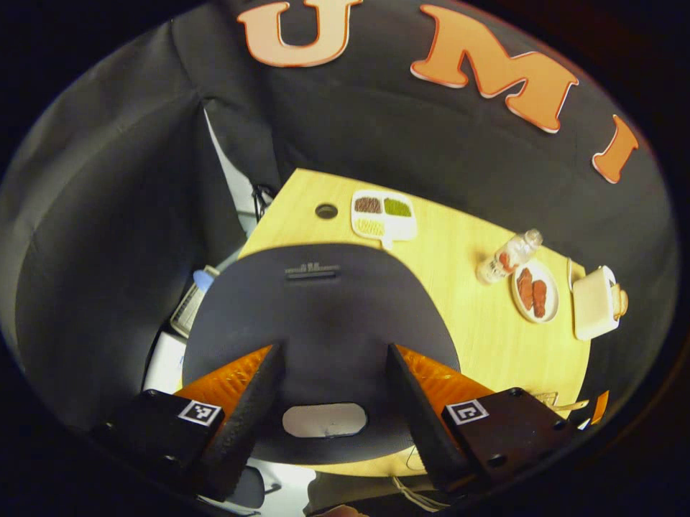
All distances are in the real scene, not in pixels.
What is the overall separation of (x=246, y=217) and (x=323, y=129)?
2.896 ft

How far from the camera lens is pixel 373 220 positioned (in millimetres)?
493

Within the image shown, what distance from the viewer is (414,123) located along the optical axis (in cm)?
40.8

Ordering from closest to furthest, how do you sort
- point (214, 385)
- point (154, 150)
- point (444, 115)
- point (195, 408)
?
point (195, 408) → point (214, 385) → point (444, 115) → point (154, 150)

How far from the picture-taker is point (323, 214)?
0.537m

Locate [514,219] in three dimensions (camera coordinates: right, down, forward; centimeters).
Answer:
(45.7, -11.9, 48.4)

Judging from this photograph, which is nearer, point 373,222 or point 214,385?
point 214,385

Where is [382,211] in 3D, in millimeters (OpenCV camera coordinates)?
(87, -122, 510)

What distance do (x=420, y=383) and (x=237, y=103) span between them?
872 mm

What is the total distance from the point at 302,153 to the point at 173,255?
0.669 metres

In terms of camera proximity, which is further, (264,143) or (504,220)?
(264,143)

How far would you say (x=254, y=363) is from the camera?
4.53 inches

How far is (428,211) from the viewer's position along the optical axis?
1.767 ft

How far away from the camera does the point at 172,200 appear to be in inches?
24.06

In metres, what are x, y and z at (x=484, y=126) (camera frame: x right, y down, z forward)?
(0.294, -0.310, 0.334)

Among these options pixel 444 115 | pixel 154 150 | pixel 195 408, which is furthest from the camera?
pixel 154 150

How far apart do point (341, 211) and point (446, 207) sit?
283mm

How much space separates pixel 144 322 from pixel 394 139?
1083 mm

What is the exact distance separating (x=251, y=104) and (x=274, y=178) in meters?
0.407

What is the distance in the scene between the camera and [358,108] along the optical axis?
1.404 ft

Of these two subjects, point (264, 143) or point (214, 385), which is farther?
point (264, 143)

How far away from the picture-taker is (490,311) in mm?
395

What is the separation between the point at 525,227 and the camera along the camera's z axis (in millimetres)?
482
